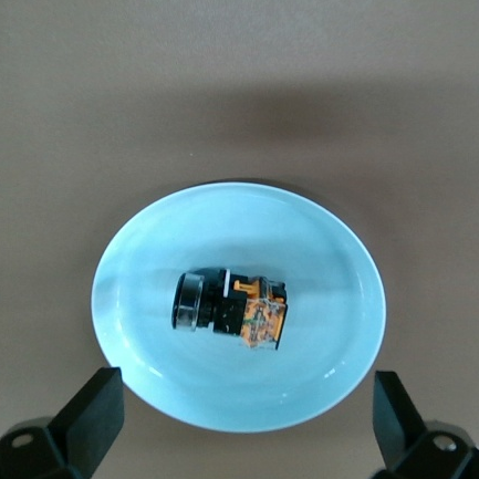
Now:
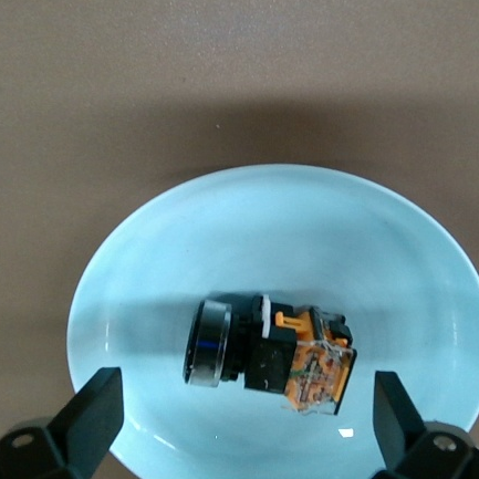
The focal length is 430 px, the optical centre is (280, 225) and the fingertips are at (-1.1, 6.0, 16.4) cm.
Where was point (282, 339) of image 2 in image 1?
[237, 298]
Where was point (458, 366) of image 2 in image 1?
[365, 317]
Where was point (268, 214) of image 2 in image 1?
[231, 212]
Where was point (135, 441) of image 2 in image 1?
[137, 371]
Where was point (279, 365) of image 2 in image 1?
[235, 315]
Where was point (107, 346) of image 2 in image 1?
[118, 304]
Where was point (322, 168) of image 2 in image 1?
[271, 187]
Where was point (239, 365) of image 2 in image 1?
[209, 316]
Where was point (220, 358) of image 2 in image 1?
[195, 312]
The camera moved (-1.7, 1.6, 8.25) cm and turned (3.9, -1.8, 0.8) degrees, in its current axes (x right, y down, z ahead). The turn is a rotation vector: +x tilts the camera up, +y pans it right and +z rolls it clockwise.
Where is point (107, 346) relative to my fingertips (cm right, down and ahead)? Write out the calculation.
In image 1: (118, 304)
Lens distortion: small
With the camera's turn undone = (118, 304) rotated by (-3.9, 1.8, -0.8) degrees = (132, 336)
Parallax in x = 132 - 107 = 25 px
Pixels from centre = 132 - 280 = -148 px
Depth = (focal length * move right - pixels from centre * move ahead) / parallax = (430 * (-1.7) - (-148) * 8.25) / 25 = (-731 - (-1221)) / 25 = 490 / 25 = 19.6 cm
Right of the camera = (x - centre x) * depth / focal length = (107 - 280) * 19.6 / 430 = -7.9 cm
Down from the camera = (y - centre y) * depth / focal length = (346 - 225) * 19.6 / 430 = 5.5 cm
From the fingertips = (right, down, depth) - fingertips = (-7.9, 5.5, 19.6) - (-1.1, 6.0, 16.4) = (-6.8, -0.5, 3.2) cm
Between the fingers? no
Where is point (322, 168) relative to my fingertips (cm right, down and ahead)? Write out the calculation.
In image 1: (271, 187)
Lens distortion: small
With the camera's turn undone = (271, 187) rotated by (-3.9, 1.8, -0.8) degrees = (284, 216)
Parallax in y = 216 - 168 = 48 px
Pixels from centre = 216 - 225 = -9 px
Depth = (focal length * move down - pixels from centre * move ahead) / parallax = (430 * 1.6 - (-9) * 8.25) / 48 = (688 - (-74.25)) / 48 = 762.25 / 48 = 15.9 cm
Right of the camera = (x - centre x) * depth / focal length = (322 - 280) * 15.9 / 430 = 1.6 cm
Down from the camera = (y - centre y) * depth / focal length = (168 - 225) * 15.9 / 430 = -2.1 cm
From the fingertips = (right, down, depth) - fingertips = (1.6, -2.1, 15.9) - (-1.1, 6.0, 16.4) = (2.7, -8.1, -0.5) cm
Between the fingers? no
